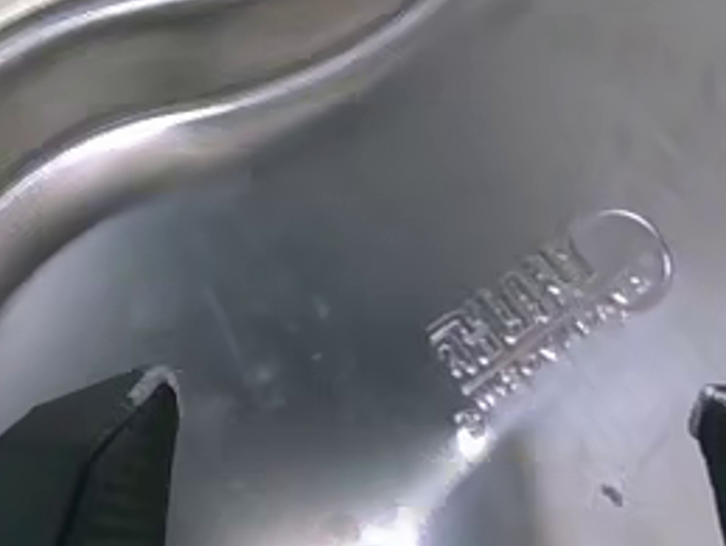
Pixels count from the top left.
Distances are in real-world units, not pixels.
<question>The point at column 615, row 306 and the point at column 256, row 415: distance? Use a full sentence.</question>
<answer>The straight-line distance between the point at column 615, row 306 and the point at column 256, row 415 is 50 millimetres.</answer>
<question>So how far away from us is the point at column 458, row 306 in this picture? Use a full sentence.</question>
<answer>Measured from the camera, the point at column 458, row 306 is 143 millimetres away.</answer>
<question>camera to the point at column 483, row 18 distance pls
Use a full sentence.</question>
<answer>The distance between the lens and the point at column 483, row 18 is 156 millimetres.</answer>
<question>At what distance from the camera does the point at column 662, row 242 appear? Use a full sentence.</question>
<answer>In camera coordinates, the point at column 662, row 242 has a depth of 152 millimetres.</answer>
<question>Distance of the point at column 559, row 494 from the lens? Use a full sentence.</question>
<answer>The camera sees the point at column 559, row 494 at a depth of 138 millimetres.</answer>
